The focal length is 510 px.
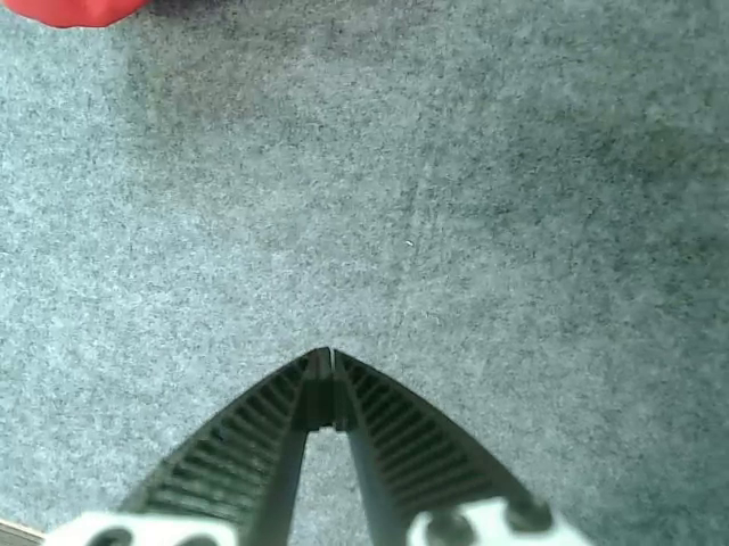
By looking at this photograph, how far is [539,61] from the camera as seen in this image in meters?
0.234

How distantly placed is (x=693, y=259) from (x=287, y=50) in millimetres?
214

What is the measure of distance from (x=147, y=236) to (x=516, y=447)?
8.60 inches

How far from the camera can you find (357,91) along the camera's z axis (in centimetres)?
24.8

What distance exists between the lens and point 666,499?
24.8cm

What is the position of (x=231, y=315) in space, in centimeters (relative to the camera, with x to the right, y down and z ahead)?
(-6.9, 2.2, 27.1)

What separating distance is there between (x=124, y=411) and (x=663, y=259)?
0.287m

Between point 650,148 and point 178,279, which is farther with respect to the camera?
point 178,279

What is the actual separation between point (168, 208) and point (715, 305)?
27.1cm

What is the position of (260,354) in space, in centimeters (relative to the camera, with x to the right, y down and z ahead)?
(-5.4, 4.2, 27.1)

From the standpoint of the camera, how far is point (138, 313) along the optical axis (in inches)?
10.96

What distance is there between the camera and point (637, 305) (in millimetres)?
242

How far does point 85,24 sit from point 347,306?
0.169 metres

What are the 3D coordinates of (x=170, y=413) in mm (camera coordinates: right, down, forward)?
(-106, 76, 283)

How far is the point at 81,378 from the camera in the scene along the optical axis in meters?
0.287

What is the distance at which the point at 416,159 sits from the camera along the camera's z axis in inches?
9.77

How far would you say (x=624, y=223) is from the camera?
23.8 centimetres

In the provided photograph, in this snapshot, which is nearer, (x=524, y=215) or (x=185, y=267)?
(x=524, y=215)

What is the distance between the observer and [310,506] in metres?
0.277
